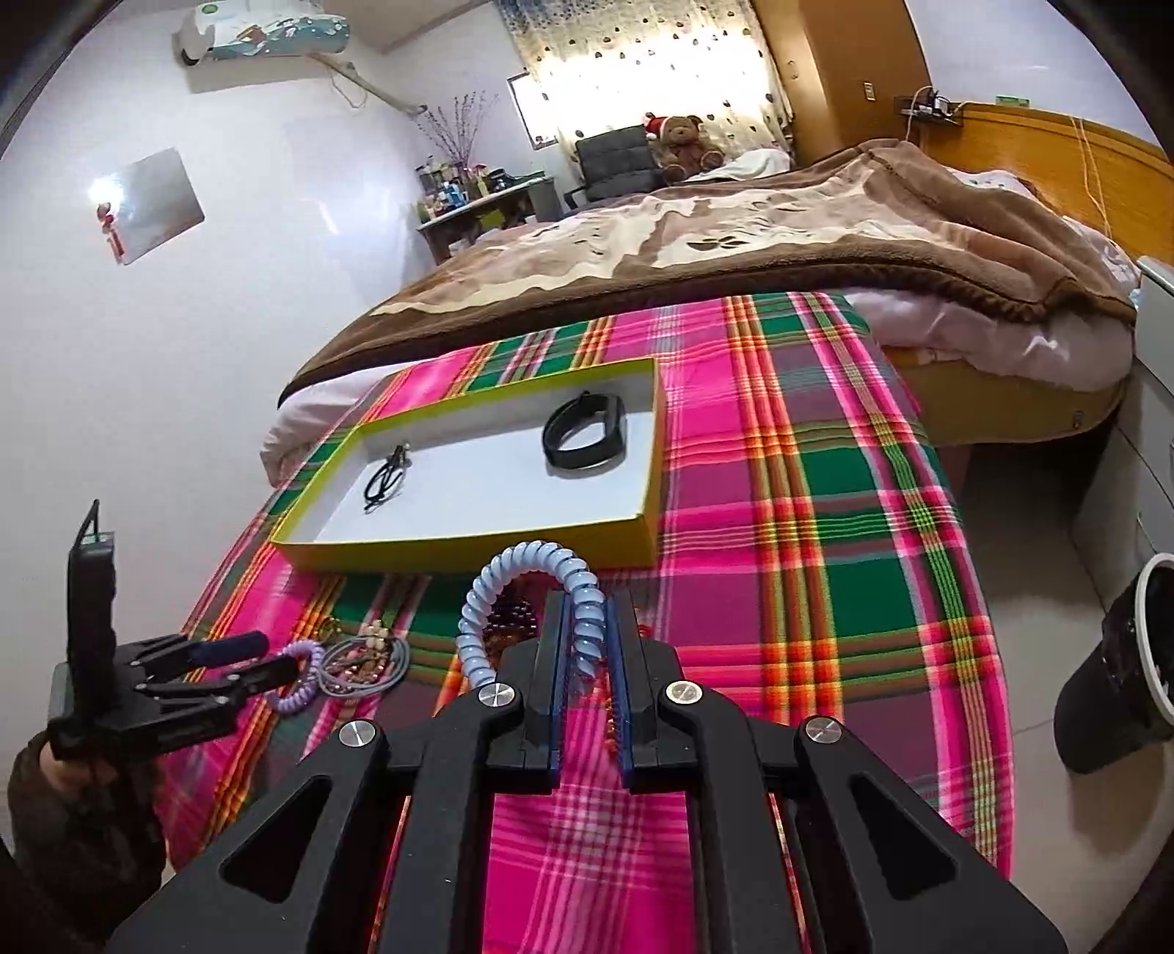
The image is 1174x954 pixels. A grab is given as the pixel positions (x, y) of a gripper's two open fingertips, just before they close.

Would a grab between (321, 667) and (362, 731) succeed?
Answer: Yes

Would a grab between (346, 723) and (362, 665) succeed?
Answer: Yes

